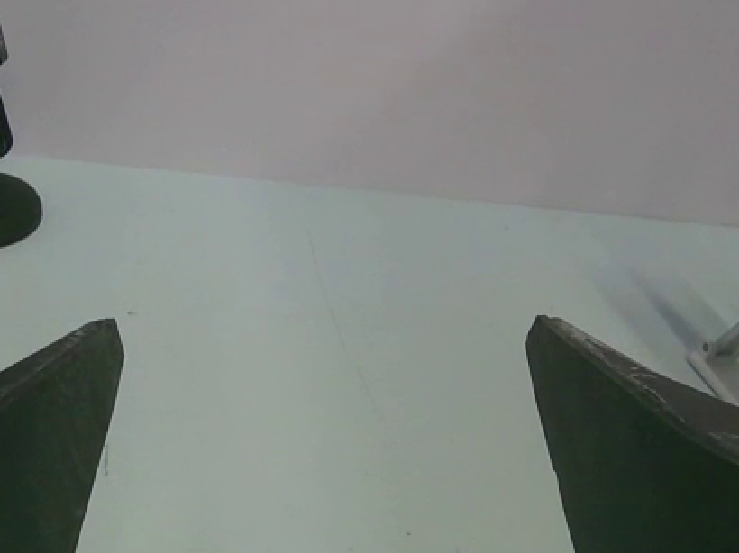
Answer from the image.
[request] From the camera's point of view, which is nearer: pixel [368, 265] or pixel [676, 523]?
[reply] pixel [676, 523]
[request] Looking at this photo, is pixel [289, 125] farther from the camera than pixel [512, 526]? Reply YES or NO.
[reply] YES
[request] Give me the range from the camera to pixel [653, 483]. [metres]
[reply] 0.095 m
